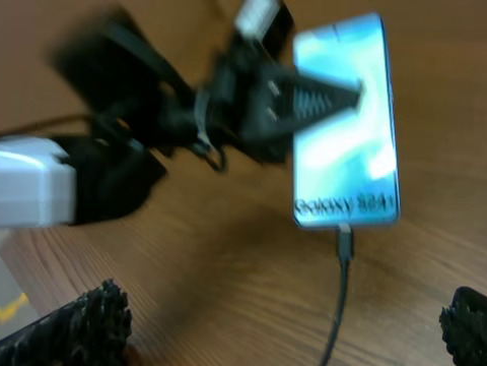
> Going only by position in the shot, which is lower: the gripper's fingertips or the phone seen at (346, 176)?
The gripper's fingertips
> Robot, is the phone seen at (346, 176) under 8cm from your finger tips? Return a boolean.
False
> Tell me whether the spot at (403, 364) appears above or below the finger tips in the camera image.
Below
